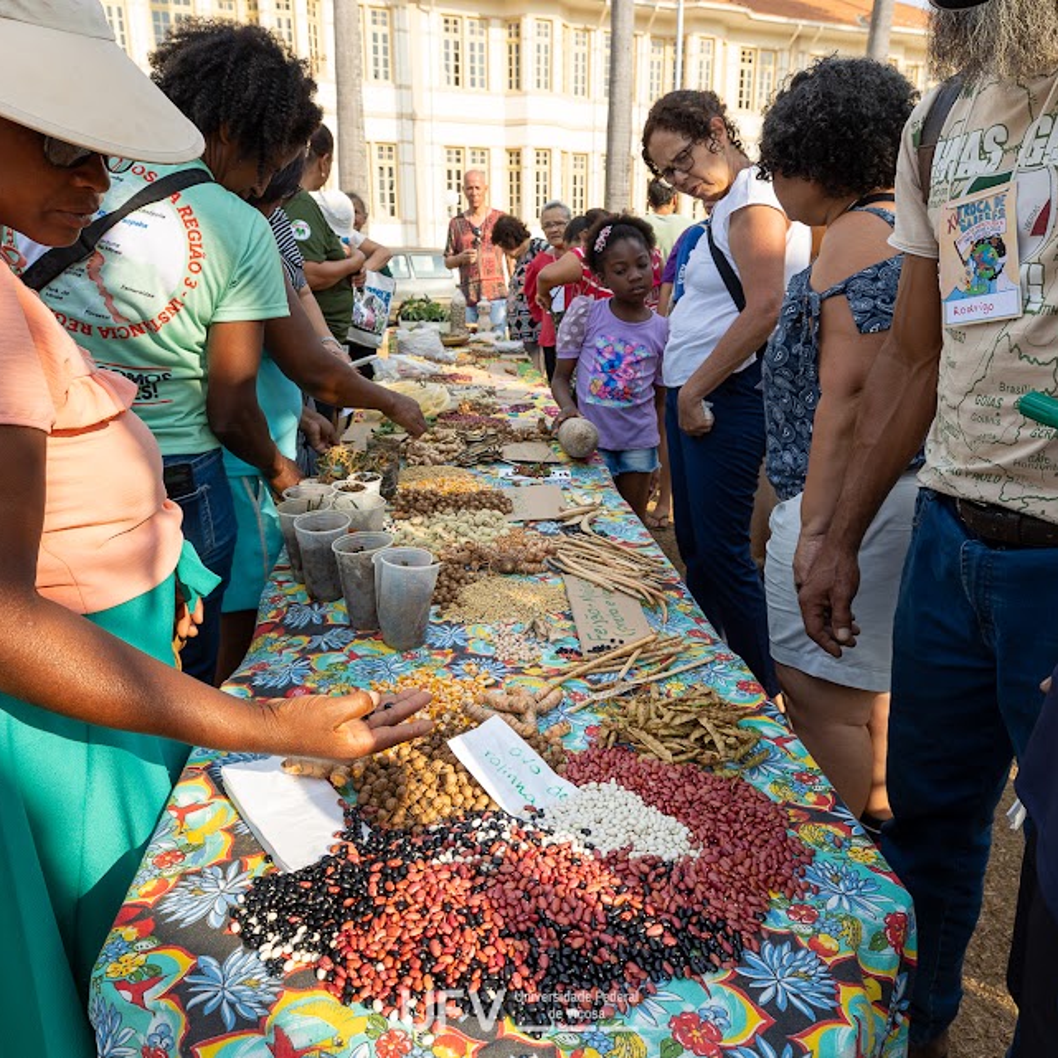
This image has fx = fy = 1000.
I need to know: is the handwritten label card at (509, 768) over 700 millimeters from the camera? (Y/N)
Y
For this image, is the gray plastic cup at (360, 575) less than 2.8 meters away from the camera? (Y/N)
Y
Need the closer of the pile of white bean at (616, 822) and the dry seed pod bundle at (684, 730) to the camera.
the pile of white bean
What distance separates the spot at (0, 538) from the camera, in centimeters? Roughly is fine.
83 centimeters
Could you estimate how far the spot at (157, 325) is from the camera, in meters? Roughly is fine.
1.57 meters
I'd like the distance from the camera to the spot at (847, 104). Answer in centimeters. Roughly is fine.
171 centimeters
